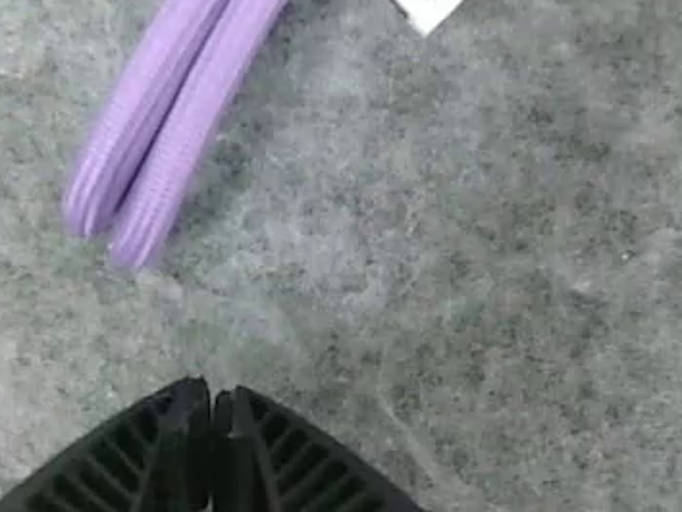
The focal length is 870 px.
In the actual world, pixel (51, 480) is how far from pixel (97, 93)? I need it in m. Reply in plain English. Estimated: 0.068 m.
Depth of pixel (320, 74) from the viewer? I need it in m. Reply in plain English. It's roughly 0.149 m from the lens.
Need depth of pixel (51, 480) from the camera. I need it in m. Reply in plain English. The camera is 0.103 m from pixel (51, 480).
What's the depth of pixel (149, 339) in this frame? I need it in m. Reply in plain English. I'd estimate 0.139 m.
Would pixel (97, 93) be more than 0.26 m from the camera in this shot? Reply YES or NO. NO
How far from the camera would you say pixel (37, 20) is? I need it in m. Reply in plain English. The camera is 0.143 m from pixel (37, 20).
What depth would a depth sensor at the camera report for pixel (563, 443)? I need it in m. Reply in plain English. I'd estimate 0.146 m.
